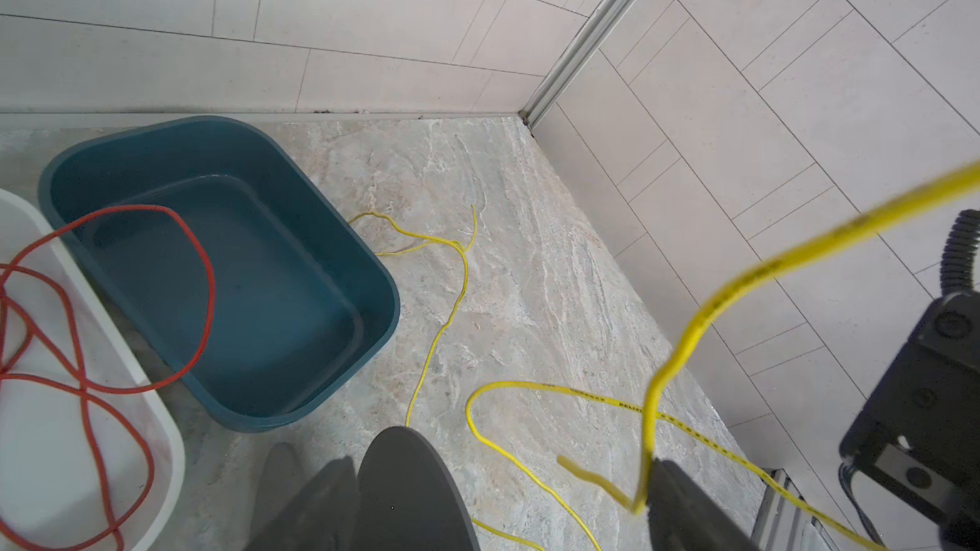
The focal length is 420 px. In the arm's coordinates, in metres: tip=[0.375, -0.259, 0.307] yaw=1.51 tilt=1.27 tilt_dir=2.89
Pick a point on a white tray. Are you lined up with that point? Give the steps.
White tray: at (140, 418)
Where the gripper would land if it went straight down: below the picture
Offset right in the picture ≈ -0.104 m
Offset up in the picture ≈ 0.077 m
Picture right, in the arm's axes = (cos(yaw), sin(yaw)) = (cos(1.51), sin(1.51)) = (0.061, 0.998)
Picture up, in the arm's axes = (-sin(yaw), cos(yaw)) = (-0.998, 0.061)
Move = offset right × picture right + offset up × picture up = -0.104 × (0.061, 0.998) + 0.077 × (-0.998, 0.061) = (-0.083, -0.099) m
Target = tip + move = (0.375, -0.259) + (-0.083, -0.099) = (0.292, -0.358) m
Length of the move = √((-0.083)² + (-0.099)²) = 0.129 m
Lined up (within 0.02 m)? 0.129 ≥ 0.02, so no
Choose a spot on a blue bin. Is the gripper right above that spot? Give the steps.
Blue bin: at (284, 359)
Where the gripper would land if it went straight down: below the picture
Offset right in the picture ≈ -0.034 m
Offset up in the picture ≈ 0.148 m
Picture right, in the arm's axes = (cos(yaw), sin(yaw)) = (cos(1.51), sin(1.51)) = (0.061, 0.998)
Picture up, in the arm's axes = (-sin(yaw), cos(yaw)) = (-0.998, 0.061)
Move = offset right × picture right + offset up × picture up = -0.034 × (0.061, 0.998) + 0.148 × (-0.998, 0.061) = (-0.150, -0.025) m
Target = tip + move = (0.375, -0.259) + (-0.150, -0.025) = (0.225, -0.284) m
Length of the move = √((-0.150)² + (-0.025)²) = 0.152 m
Lined up (within 0.02 m)? 0.152 ≥ 0.02, so no
